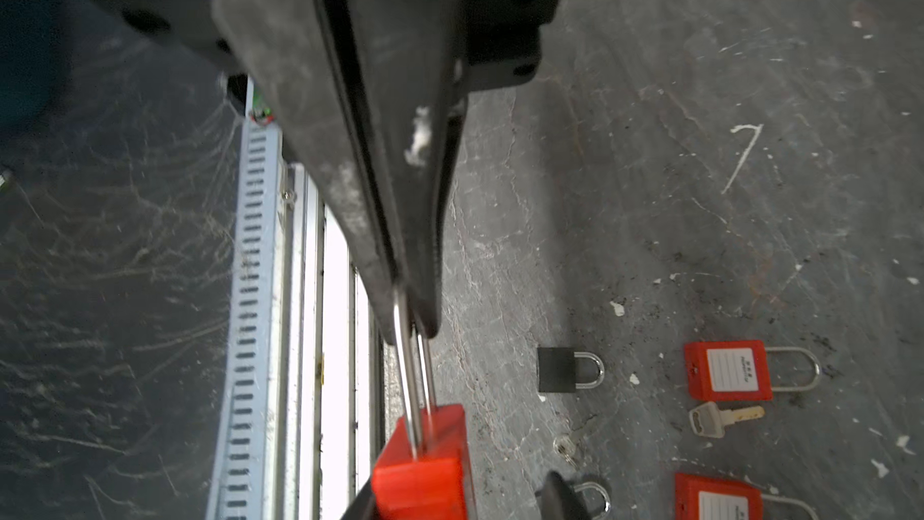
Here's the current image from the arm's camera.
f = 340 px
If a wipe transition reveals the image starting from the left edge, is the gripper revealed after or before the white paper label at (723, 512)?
Before.

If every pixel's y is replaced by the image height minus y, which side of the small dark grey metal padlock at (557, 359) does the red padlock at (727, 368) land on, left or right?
Right.

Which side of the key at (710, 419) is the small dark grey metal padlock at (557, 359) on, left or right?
Left.

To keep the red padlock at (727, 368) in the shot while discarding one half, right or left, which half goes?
Left.

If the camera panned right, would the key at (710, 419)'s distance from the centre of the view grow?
No.

